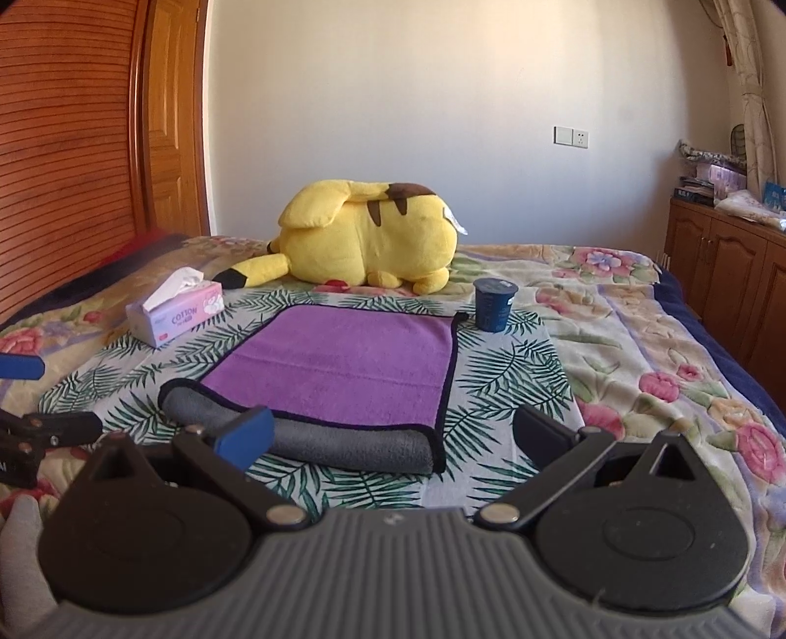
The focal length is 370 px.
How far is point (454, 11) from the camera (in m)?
1.197
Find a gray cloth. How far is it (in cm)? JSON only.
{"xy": [378, 451], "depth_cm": 28.1}
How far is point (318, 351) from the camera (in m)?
0.455
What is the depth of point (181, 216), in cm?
160.7
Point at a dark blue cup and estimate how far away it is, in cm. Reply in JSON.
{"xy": [495, 294], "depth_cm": 49.7}
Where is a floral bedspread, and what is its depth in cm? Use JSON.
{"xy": [639, 376], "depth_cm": 43.8}
